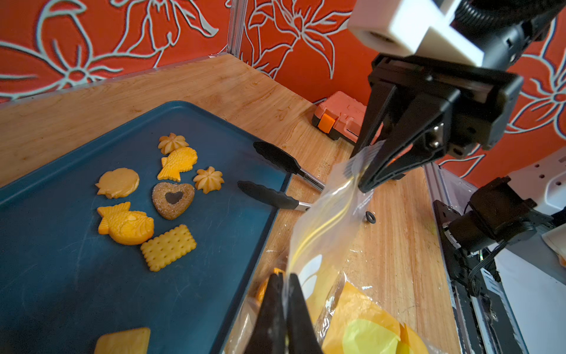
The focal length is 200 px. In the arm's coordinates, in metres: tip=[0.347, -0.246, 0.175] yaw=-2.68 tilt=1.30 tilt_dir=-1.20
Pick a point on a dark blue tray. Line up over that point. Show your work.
Dark blue tray: at (60, 276)
Where the gripper would land: (239, 341)
Error right in the image ≈ -0.171 m
Error up in the image ≈ 0.036 m
Image right, in the arm's axes = (cos(yaw), sin(yaw)) = (cos(-2.68), sin(-2.68)) = (-0.895, -0.445)
Image up, in the arm's axes = (-sin(yaw), cos(yaw)) = (0.445, -0.895)
Move = error right × image right + error up × image up = -0.171 × (-0.895, -0.445) + 0.036 × (0.445, -0.895) = (0.169, 0.044) m
Goal = tip + move = (0.347, -0.246) + (0.169, 0.044) = (0.516, -0.202) m
Distance to move = √(0.169² + 0.044²) = 0.175 m
Lined up before moving (within 0.02 m)? 0.175 ≥ 0.02, so no
